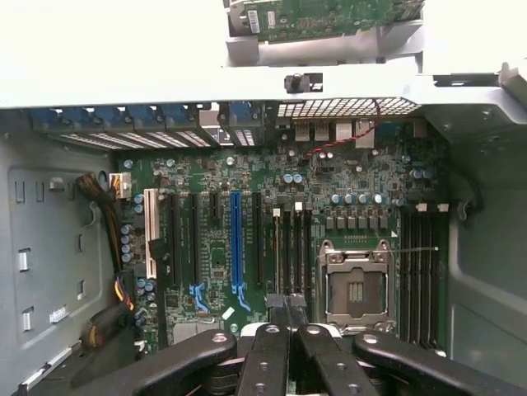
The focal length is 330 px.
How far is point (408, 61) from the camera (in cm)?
32.7
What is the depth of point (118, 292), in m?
0.290
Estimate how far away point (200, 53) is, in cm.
32.4
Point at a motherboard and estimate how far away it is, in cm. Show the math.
Pixel: (227, 227)
Edges: (121, 242), (440, 230)
Size in the image = sqrt((440 - 121)**2 + (242 - 230)**2) = 319 px
Physical size ~ 31.3 cm
Depth = focal length * physical size / size in the image = 330 * 31.3 / 319 = 32.4 cm
